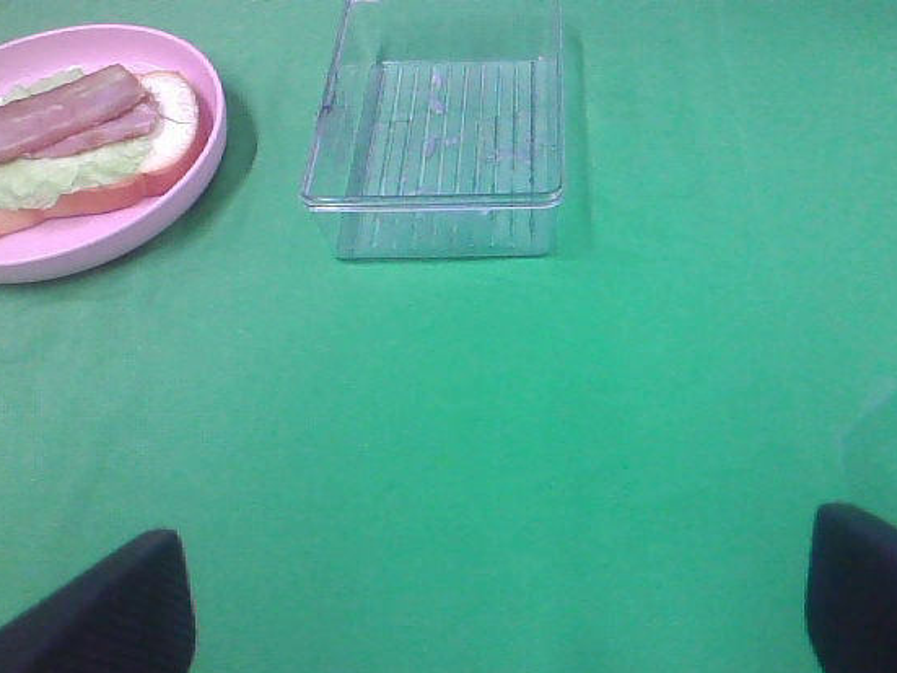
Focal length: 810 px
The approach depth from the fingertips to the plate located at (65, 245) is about 352 millimeters.
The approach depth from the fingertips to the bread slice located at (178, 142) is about 388 millimeters.
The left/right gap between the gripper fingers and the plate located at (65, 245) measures 226 millimeters left.
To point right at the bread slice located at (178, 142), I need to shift 169 millimeters left and 21 millimeters up.
